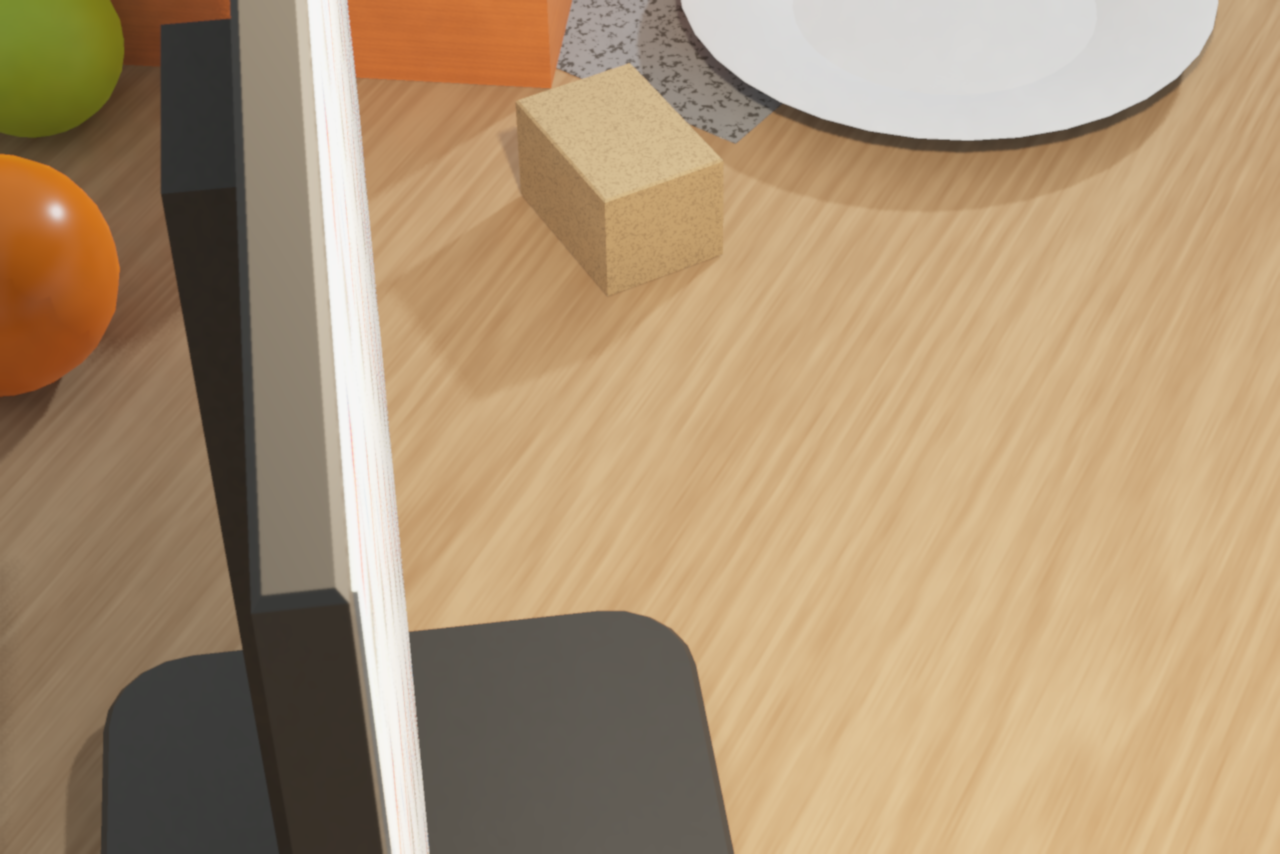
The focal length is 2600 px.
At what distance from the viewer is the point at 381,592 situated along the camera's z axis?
0.333m

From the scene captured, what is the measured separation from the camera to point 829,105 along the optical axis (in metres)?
0.938

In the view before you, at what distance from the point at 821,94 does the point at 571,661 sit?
0.284m

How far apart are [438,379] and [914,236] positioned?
0.581 ft

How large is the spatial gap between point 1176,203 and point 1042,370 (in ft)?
0.342

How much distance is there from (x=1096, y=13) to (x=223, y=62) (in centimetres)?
56.1

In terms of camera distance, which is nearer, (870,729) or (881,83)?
(870,729)

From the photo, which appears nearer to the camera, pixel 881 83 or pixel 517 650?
pixel 517 650

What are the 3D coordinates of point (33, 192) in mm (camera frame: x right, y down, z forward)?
(-191, -74, 818)

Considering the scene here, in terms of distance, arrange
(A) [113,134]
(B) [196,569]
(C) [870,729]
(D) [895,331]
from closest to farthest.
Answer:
1. (C) [870,729]
2. (B) [196,569]
3. (D) [895,331]
4. (A) [113,134]

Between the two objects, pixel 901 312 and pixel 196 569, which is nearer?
pixel 196 569

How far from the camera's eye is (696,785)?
717mm

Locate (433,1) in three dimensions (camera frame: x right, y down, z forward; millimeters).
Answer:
(-76, -156, 953)

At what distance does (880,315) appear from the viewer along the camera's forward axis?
0.876 meters

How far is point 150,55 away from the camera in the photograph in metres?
0.985

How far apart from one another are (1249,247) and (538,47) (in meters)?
0.268

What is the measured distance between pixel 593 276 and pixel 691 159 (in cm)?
5.4

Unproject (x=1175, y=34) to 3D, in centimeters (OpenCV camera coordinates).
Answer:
(19.9, -14.6, 96.8)

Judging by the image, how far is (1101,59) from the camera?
0.967 m

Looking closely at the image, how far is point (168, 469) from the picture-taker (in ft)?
2.712

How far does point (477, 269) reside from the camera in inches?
35.32

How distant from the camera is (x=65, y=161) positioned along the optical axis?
94.6 centimetres

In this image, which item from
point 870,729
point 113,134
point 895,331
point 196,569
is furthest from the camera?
point 113,134
